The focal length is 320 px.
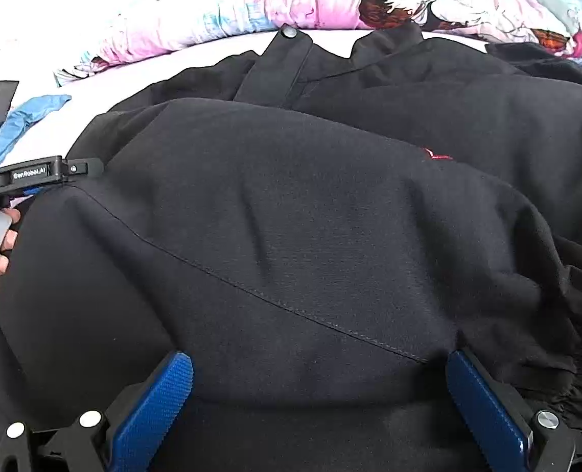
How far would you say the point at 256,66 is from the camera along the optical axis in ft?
0.806

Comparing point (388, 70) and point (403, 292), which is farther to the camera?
point (388, 70)

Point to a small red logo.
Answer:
[435,156]

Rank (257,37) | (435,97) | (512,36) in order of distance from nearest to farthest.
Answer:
(435,97) < (512,36) < (257,37)

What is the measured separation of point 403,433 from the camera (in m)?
0.084

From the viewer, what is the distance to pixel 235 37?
2.173 ft

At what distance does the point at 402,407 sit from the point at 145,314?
103mm

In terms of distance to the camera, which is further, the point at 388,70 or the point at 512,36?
the point at 512,36

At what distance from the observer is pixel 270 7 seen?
1.912 feet

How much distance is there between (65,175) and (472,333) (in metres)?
0.270

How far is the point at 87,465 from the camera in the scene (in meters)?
0.045

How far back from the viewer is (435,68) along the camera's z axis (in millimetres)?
196

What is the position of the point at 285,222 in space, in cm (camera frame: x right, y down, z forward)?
(-0.2, -0.5, 11.6)

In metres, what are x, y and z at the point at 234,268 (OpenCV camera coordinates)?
(-0.020, 0.011, 0.113)

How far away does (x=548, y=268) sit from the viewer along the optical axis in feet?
0.287

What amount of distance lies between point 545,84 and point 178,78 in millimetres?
339

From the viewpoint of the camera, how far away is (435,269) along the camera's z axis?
0.331ft

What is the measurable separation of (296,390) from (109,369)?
3.12 inches
